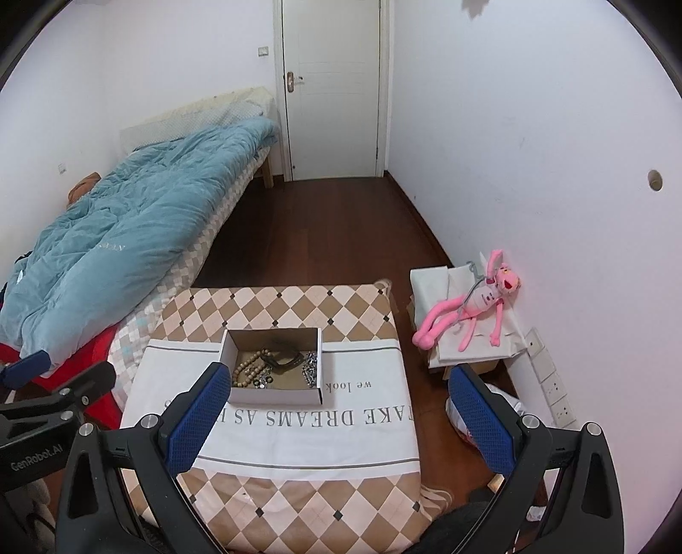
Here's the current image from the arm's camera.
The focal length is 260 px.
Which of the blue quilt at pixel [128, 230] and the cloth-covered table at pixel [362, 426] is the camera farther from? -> blue quilt
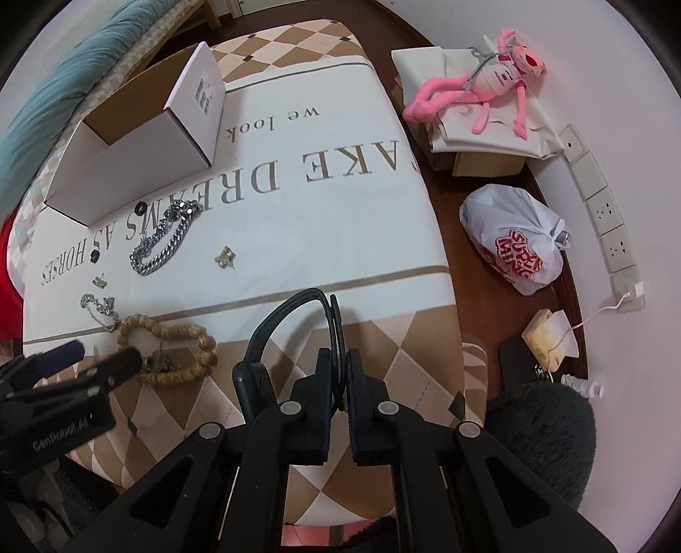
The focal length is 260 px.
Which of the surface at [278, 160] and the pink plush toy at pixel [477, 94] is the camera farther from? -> pink plush toy at pixel [477, 94]
